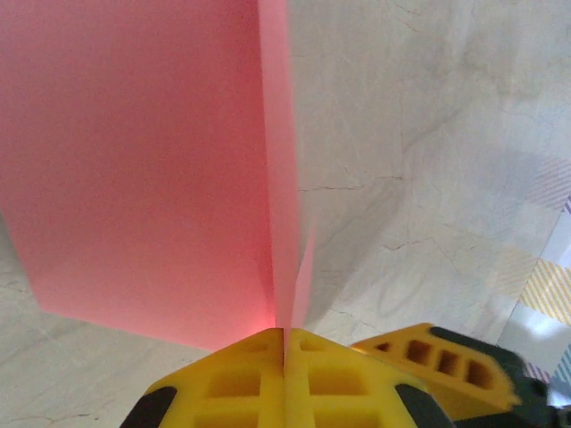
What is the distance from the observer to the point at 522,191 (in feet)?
1.225

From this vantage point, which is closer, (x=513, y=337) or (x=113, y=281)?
(x=113, y=281)

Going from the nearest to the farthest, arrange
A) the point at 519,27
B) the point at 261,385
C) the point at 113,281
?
the point at 261,385
the point at 113,281
the point at 519,27

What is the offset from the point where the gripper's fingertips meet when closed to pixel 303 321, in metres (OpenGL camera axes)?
(0.013, -0.026, -0.108)

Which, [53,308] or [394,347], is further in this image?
[394,347]

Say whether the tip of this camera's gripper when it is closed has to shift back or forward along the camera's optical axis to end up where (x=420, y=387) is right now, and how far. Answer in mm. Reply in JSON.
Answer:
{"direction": "back", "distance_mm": 30}

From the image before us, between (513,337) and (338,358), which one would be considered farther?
(513,337)

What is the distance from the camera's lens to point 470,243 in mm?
328

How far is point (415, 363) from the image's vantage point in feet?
0.482

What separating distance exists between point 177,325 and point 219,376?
81 mm

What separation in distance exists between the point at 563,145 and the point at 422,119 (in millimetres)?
331

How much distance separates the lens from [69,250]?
0.108 m

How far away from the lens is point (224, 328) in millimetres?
161

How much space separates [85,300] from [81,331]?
1.2 centimetres

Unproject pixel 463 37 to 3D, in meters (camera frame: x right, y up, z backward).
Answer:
(0.107, 0.103, -0.202)

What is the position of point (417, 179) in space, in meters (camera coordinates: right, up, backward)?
(0.088, 0.023, -0.225)

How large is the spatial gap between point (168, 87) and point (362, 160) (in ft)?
0.355

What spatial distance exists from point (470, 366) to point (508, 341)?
58.7 cm

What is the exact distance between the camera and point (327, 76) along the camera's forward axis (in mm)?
148

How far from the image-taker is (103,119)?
0.101 m

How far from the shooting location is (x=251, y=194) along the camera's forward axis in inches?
5.67

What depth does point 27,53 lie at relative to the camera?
3.37 inches

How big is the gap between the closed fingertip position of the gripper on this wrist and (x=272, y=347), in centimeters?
1.6

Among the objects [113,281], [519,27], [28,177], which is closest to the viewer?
[28,177]

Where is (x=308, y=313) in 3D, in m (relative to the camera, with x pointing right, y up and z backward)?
(0.016, -0.056, -0.201)

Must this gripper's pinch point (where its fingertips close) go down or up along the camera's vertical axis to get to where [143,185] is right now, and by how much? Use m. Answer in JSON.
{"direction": "up", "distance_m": 0.045}

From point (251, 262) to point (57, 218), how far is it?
0.079m
